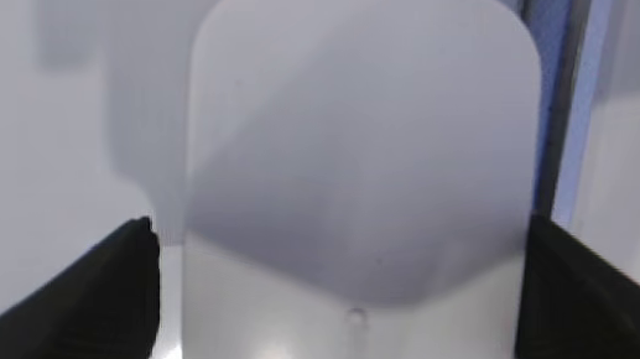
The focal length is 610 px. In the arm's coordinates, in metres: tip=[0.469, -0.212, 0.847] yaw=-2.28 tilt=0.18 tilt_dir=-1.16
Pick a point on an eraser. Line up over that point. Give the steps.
Eraser: pixel (359, 212)
Spot straight below the gripper: (331, 254)
Gap right in the picture ≈ 0.005 m
Gap up in the picture ≈ 0.013 m
Picture right, in the arm's axes = (cos(yaw), sin(yaw)) = (cos(-2.28), sin(-2.28)) = (-0.651, -0.759)
Picture up, in the arm's axes = (-sin(yaw), cos(yaw)) = (0.759, -0.651)
Move = gap right · picture right + gap up · picture up = 0.005 · (-0.651, -0.759) + 0.013 · (0.759, -0.651) = (0.007, -0.012) m
Target = tip + move = (0.469, -0.212) + (0.007, -0.012) = (0.476, -0.224) m
Length of the move = √(0.007² + (-0.012)²) = 0.014 m
Lined up already (within 0.02 m)? 0.014 < 0.02, so yes
